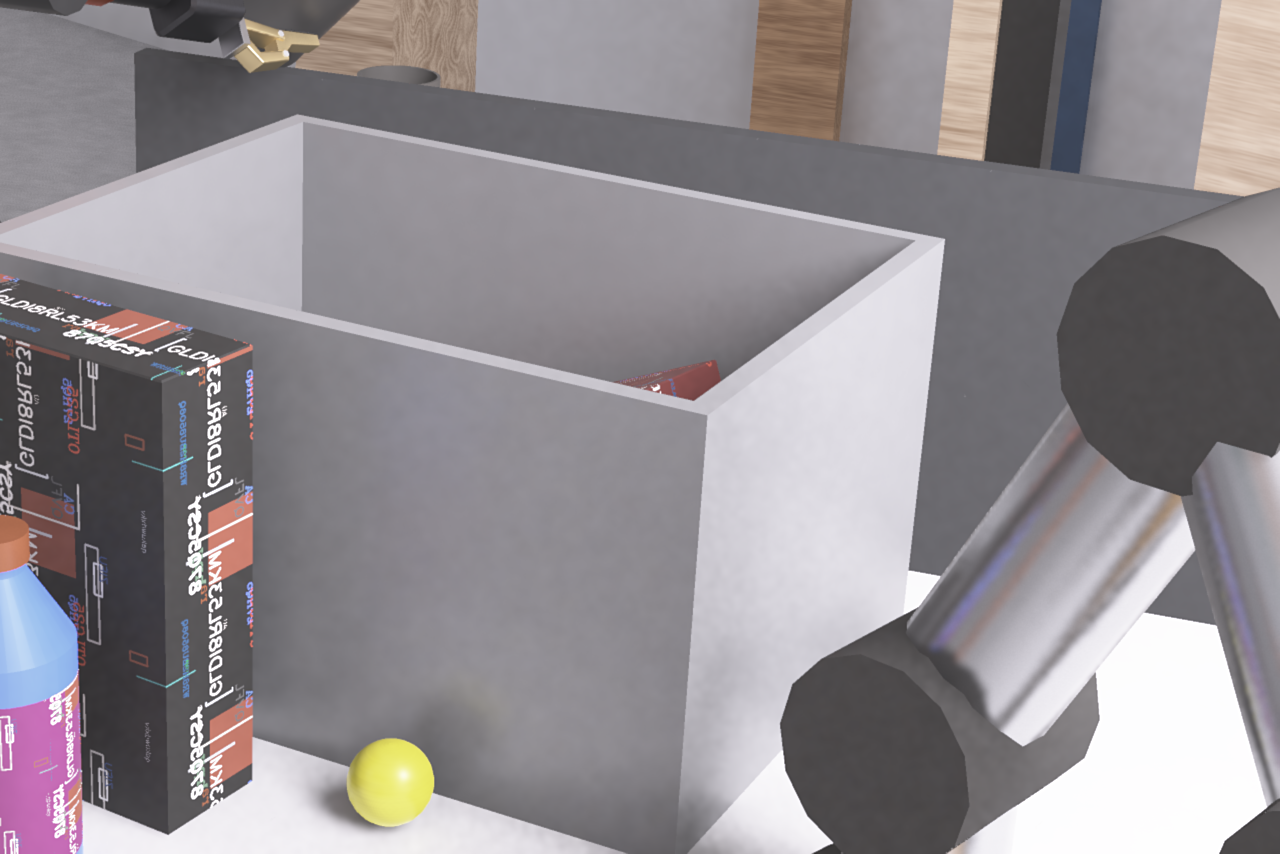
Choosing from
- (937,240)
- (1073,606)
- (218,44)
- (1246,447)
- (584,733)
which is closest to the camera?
(1246,447)

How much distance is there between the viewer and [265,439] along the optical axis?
1.130m

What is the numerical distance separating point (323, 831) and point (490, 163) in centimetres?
42.2

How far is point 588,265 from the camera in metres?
1.361

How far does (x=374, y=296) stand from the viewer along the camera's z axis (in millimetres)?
1432

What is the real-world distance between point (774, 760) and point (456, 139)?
28.47 inches

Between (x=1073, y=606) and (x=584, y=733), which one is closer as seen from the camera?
(x=1073, y=606)

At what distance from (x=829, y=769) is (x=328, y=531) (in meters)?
0.284

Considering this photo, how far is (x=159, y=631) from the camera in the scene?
1.066 m

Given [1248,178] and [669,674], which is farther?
[1248,178]

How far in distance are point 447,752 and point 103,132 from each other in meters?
4.045

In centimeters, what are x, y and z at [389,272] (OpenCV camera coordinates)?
(-14.6, -9.0, 142.2)

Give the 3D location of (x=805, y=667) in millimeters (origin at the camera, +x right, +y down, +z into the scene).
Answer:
(82, 120, 1216)

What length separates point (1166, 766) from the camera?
121.8 cm

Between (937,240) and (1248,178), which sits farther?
(1248,178)

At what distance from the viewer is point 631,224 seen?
134.1cm

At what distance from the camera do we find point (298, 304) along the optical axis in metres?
1.453

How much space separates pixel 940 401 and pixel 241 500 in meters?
0.765

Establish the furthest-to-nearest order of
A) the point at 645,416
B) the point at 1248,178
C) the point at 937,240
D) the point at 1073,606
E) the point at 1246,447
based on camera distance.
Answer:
the point at 1248,178 > the point at 937,240 > the point at 645,416 > the point at 1073,606 > the point at 1246,447

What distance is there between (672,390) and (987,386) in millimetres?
541

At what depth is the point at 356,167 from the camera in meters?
1.409

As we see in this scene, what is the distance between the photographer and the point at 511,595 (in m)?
1.096

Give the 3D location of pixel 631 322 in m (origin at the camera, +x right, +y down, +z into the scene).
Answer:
(-0.005, -0.058, 1.361)
